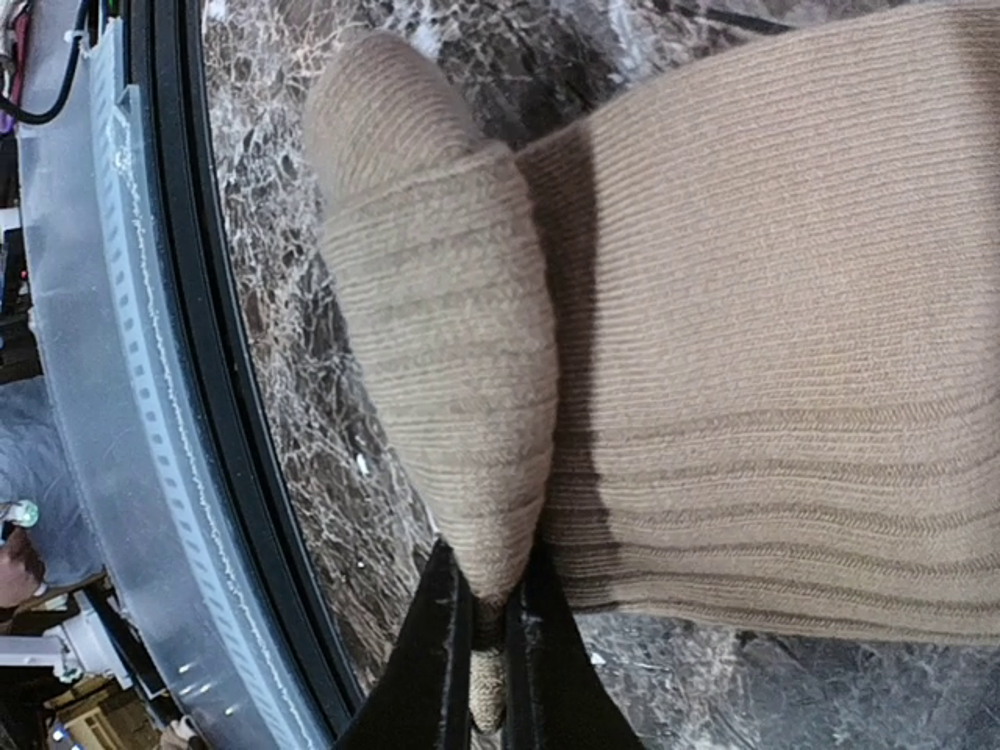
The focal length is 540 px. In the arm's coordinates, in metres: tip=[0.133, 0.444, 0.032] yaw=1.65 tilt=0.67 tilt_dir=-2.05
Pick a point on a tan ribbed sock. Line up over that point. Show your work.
Tan ribbed sock: at (769, 227)
Going straight down, the gripper lands at: (491, 566)
Error right in the image: about 0.033 m
Error up in the image: about 0.053 m
Image right, in the arm's axes = (cos(yaw), sin(yaw)) = (cos(1.65), sin(1.65)) = (-0.079, 0.997)
Image up, in the arm's axes = (-sin(yaw), cos(yaw)) = (-0.997, -0.079)
Move = error right * image right + error up * image up = 0.033 * (-0.079, 0.997) + 0.053 * (-0.997, -0.079) = (-0.055, 0.029) m
New position = tip + move = (0.133, 0.444) + (-0.055, 0.029) = (0.078, 0.473) m
Length of the move = sqrt((-0.055)^2 + 0.029^2) = 0.062 m
Lined up before moving (within 0.02 m)? 0.062 >= 0.02, so no
